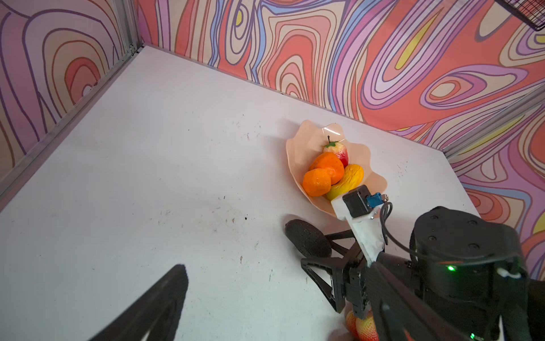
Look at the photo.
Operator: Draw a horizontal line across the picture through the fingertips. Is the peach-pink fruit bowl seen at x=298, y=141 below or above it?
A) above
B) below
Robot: A)
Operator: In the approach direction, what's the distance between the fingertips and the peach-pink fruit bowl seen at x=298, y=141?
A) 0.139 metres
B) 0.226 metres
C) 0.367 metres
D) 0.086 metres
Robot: C)
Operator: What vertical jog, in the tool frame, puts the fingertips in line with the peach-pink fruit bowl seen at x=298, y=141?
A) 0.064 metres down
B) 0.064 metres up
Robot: A)
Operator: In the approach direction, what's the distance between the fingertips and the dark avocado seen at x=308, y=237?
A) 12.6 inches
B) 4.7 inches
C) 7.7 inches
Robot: C)
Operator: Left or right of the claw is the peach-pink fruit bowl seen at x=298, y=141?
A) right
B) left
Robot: A)
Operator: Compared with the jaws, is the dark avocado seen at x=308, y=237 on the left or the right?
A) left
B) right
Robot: B)
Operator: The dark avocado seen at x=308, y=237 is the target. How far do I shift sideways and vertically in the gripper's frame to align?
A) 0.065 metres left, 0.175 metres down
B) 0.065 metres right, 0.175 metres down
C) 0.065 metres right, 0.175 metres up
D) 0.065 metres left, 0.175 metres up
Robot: B)
